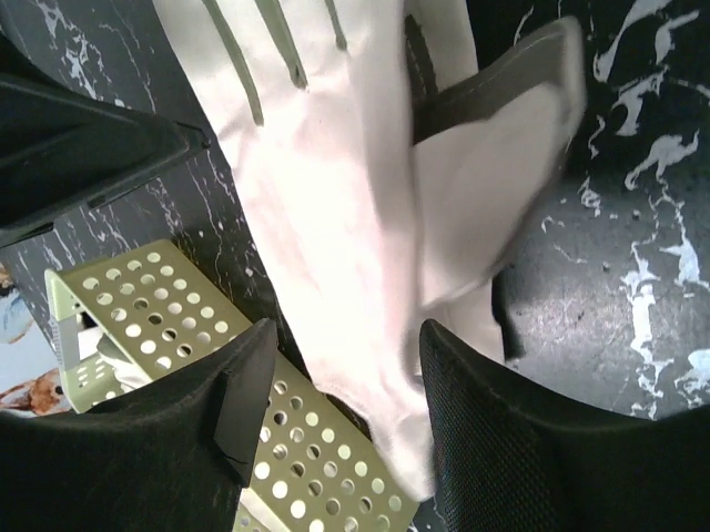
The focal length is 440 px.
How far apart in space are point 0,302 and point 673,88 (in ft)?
2.950

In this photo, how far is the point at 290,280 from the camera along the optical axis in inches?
9.39

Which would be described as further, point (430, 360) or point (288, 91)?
point (288, 91)

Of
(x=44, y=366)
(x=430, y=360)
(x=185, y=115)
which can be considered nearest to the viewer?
(x=430, y=360)

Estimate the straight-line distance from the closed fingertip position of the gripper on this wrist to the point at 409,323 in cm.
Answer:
5.3

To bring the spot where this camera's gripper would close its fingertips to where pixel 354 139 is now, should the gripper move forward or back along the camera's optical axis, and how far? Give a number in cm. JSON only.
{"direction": "forward", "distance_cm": 2.0}

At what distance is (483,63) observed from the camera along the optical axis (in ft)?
0.519

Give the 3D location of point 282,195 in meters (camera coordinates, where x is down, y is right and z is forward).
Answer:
(-0.038, -0.037, 0.218)

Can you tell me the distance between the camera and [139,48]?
0.869 feet

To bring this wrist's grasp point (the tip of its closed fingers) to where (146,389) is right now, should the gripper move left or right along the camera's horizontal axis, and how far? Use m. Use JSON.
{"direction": "left", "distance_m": 0.038}

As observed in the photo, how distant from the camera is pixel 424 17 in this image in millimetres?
154

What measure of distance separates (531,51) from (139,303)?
26.3 cm

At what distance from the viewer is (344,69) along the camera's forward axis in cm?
15.7

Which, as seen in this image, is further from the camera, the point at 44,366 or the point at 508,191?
the point at 44,366

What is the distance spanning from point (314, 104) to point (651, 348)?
165 mm

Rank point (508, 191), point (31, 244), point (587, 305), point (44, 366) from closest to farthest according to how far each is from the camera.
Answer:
point (508, 191) → point (587, 305) → point (31, 244) → point (44, 366)

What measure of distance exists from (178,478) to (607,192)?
157 mm

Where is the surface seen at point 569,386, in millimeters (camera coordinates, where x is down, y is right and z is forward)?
(52, 96, 194)

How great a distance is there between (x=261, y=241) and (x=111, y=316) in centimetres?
11.5

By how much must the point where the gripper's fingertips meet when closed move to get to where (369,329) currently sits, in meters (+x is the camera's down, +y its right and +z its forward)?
(0.009, 0.009, 0.064)

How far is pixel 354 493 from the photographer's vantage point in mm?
267

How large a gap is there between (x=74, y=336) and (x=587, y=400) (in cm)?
35.9

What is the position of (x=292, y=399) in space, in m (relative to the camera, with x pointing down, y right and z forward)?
(0.086, -0.042, 0.291)

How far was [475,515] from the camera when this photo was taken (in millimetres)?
81

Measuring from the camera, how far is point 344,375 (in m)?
0.248

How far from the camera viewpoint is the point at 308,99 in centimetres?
17.9
